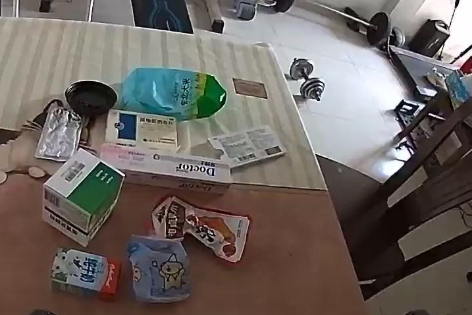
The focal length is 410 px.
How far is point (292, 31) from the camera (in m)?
2.613
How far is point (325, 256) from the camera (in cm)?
67.7
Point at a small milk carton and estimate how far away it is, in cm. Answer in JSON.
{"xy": [85, 273], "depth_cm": 48.5}
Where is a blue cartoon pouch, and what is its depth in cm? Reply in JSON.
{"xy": [161, 270], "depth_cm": 52.4}
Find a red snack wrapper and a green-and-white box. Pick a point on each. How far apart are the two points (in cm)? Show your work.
Red snack wrapper: at (202, 227), depth ≈ 61.2 cm
Green-and-white box: at (82, 188), depth ≈ 49.0 cm
Difference across the image ≈ 15.7 cm
Depth difference = 61.2 - 49.0 = 12.2 cm
Total distance = √(difference across the image² + depth difference²) = √(15.7² + 12.2²) = 19.9 cm
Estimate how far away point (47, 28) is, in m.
0.746
